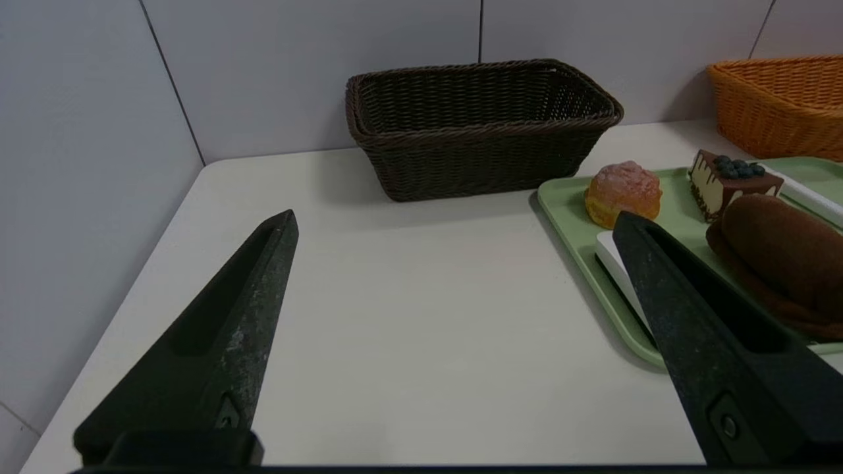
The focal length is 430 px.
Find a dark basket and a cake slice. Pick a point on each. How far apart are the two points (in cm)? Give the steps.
Dark basket: at (490, 127), depth ~ 41.8 cm
Cake slice: at (727, 178), depth ~ 42.4 cm
Gap in the image plane ~ 24.6 cm
Depth gap = 42.4 - 41.8 = 0.6 cm
Total distance = sqrt(gap in the image plane**2 + depth gap**2) = sqrt(24.6**2 + 0.6**2) = 24.6 cm
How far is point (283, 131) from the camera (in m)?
0.60
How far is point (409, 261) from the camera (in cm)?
41.8
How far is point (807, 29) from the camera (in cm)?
59.3
